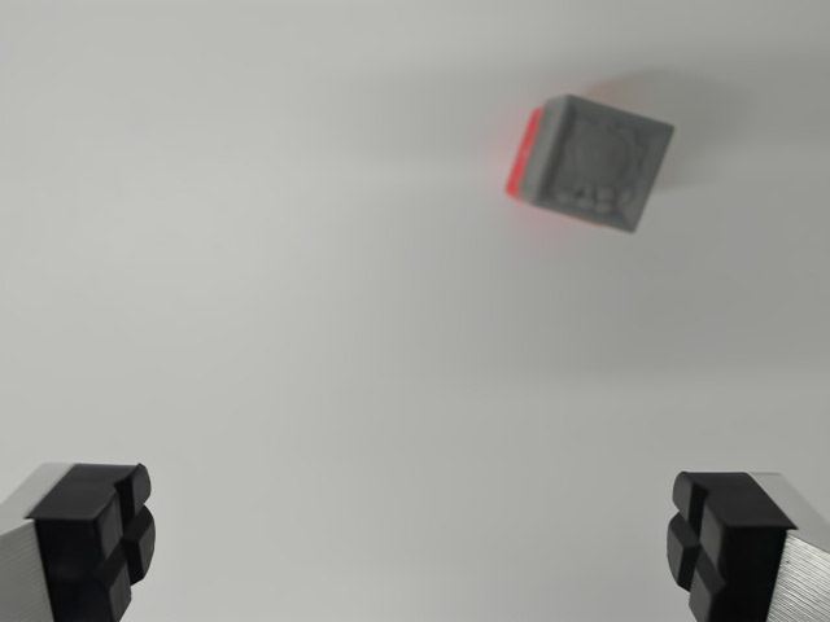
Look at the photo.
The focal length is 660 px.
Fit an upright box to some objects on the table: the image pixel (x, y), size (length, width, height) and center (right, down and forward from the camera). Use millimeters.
- gray and red box: [586, 160]; [59, 54, 107]; [89, -85, 371] mm

